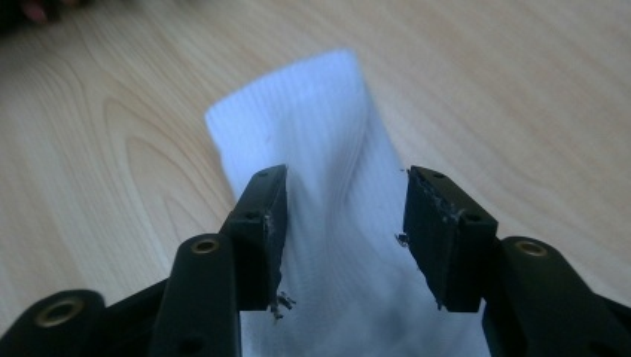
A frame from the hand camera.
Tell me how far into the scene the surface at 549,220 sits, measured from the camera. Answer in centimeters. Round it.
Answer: 13 centimeters
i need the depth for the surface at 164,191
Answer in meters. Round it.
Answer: 0.15 meters
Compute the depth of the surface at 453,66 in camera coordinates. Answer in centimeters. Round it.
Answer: 16 centimeters
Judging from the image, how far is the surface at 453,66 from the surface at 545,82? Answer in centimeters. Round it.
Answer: 4 centimeters
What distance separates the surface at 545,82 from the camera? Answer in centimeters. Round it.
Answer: 16 centimeters
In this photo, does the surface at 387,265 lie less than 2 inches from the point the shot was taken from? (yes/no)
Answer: no
